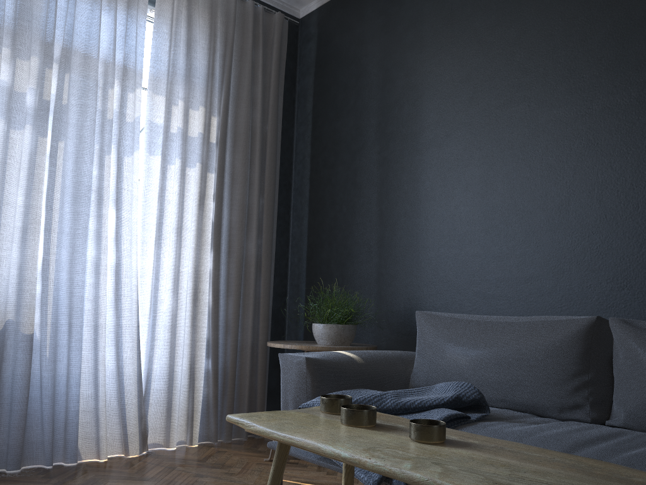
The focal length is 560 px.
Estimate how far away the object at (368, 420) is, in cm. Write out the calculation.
Endpoints: (319, 403), (445, 435)
True size ≈ 25.6 cm
Size in the image = sqrt((445 - 319)^2 + (435 - 403)^2) = 130 px
Distance = focal length * true size / size in the image = 560 * 25.6 / 130 = 110.3 cm
